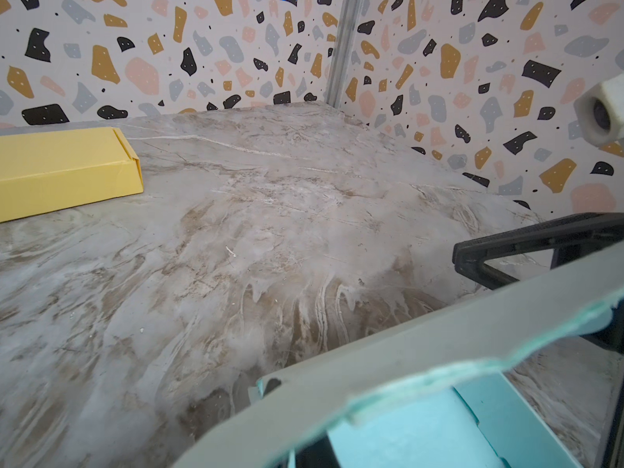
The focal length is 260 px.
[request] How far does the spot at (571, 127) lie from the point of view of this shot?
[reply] Somewhere near 20 inches.
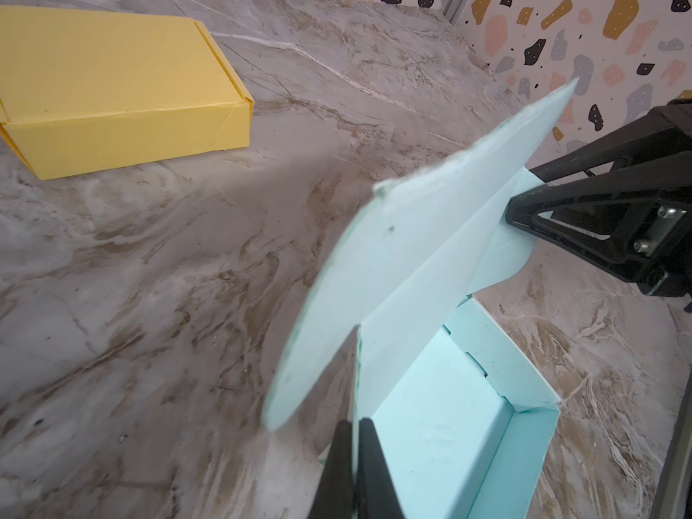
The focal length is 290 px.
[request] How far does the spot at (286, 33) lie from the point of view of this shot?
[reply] Somewhere near 15 inches.
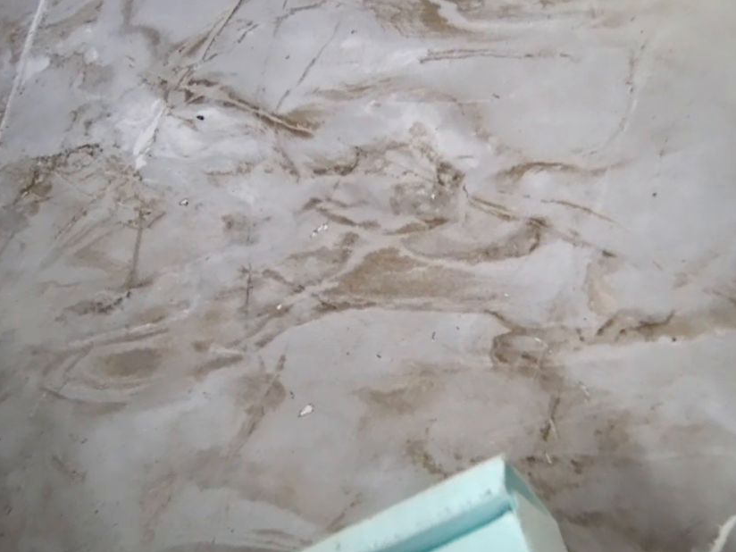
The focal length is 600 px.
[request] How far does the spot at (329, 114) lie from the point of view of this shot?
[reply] Somewhere near 9 inches.
